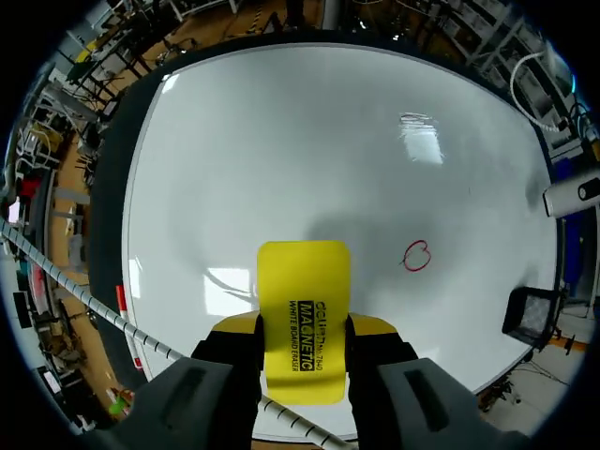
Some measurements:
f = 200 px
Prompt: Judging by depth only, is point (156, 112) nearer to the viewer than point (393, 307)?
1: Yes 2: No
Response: 2: No

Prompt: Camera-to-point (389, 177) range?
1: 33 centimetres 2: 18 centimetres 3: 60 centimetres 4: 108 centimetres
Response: 2: 18 centimetres

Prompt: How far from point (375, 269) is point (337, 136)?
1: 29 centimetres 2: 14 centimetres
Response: 2: 14 centimetres

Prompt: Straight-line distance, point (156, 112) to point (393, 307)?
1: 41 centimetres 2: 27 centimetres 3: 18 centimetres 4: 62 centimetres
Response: 1: 41 centimetres

